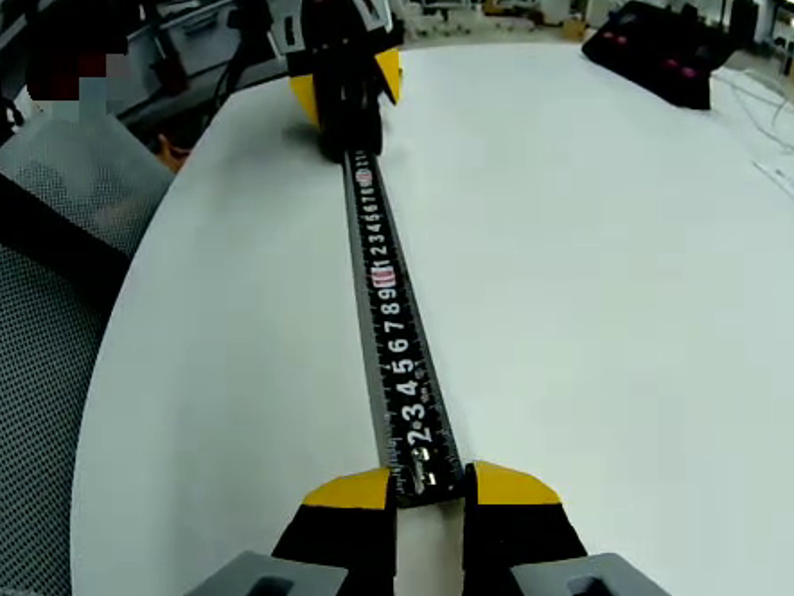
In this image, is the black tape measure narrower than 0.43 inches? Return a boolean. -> False
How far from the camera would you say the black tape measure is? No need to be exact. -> Approximately 5 inches
